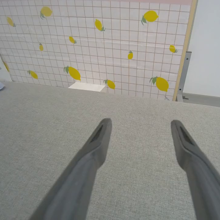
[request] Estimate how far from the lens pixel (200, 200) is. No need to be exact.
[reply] approx. 6 cm
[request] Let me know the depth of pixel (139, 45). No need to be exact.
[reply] approx. 81 cm
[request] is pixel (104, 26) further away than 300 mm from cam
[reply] yes
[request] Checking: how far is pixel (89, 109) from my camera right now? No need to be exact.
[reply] approx. 39 cm
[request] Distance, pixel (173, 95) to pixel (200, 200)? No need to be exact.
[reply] approx. 91 cm
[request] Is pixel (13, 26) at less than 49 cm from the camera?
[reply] no
